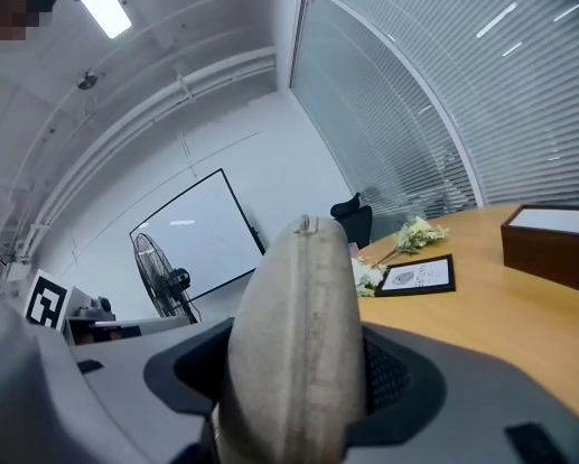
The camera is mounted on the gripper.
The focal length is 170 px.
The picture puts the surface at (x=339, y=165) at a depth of 1.51 m.
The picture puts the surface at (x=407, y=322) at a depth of 0.28 m.
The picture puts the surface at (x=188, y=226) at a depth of 1.33 m.
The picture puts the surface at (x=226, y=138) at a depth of 1.72 m.
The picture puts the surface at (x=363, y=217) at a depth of 1.24 m.
